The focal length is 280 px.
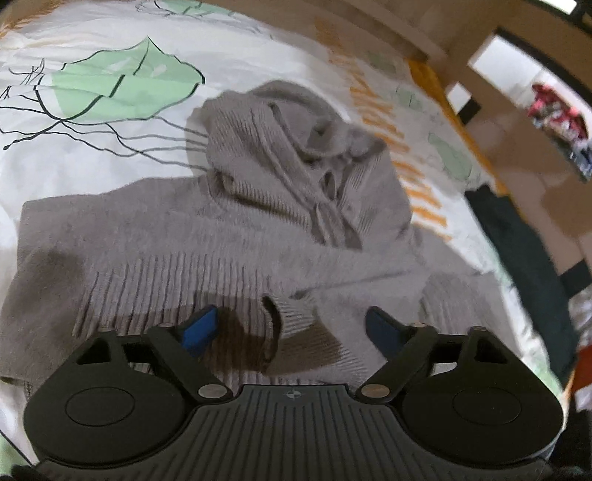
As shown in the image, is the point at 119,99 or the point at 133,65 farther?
the point at 133,65

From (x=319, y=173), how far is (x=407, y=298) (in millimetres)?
130

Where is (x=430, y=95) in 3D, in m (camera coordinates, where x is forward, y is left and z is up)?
(0.790, -0.490, 0.541)

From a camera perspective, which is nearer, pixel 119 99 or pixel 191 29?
pixel 119 99

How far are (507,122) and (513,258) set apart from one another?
621 millimetres

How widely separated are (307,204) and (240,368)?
133mm

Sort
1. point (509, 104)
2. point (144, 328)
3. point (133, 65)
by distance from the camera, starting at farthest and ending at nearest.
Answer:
1. point (509, 104)
2. point (133, 65)
3. point (144, 328)

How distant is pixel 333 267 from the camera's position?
8.10 inches

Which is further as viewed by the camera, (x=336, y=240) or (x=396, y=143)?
(x=396, y=143)

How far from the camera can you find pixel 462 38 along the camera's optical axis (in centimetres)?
76.9

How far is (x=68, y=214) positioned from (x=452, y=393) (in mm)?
211

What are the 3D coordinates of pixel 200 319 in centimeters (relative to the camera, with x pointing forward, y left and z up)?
(11.2, 4.0, -3.1)

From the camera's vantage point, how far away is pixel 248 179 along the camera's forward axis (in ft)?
0.643

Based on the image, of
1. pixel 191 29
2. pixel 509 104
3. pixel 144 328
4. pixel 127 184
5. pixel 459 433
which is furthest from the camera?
pixel 509 104

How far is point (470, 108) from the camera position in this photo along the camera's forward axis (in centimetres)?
80.1

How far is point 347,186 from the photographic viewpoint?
265mm

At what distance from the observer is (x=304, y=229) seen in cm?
21.5

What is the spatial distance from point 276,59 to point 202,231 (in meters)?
0.410

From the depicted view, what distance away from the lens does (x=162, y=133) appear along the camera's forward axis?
0.220 m

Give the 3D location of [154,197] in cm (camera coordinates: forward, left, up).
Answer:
(17.3, 9.7, 3.4)

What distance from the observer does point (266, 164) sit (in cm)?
20.7

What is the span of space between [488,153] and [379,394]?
1.016 metres

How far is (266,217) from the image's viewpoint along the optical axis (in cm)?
20.6
